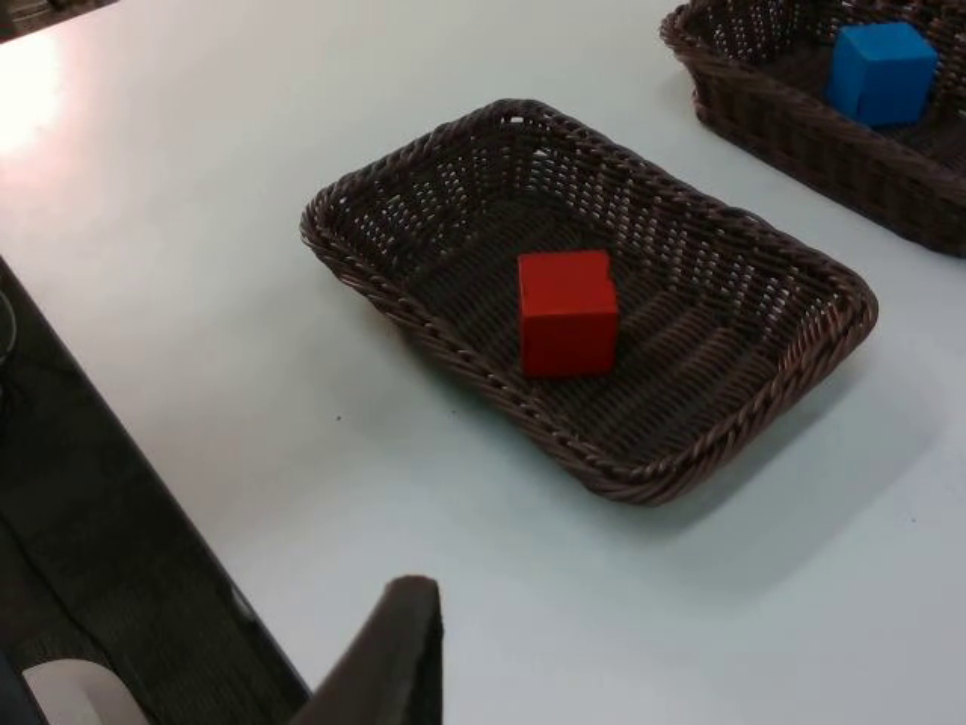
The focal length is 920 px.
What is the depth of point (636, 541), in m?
0.451
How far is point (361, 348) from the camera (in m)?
0.551
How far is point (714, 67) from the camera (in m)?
0.612
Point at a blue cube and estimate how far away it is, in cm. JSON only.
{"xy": [883, 64], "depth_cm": 60.5}
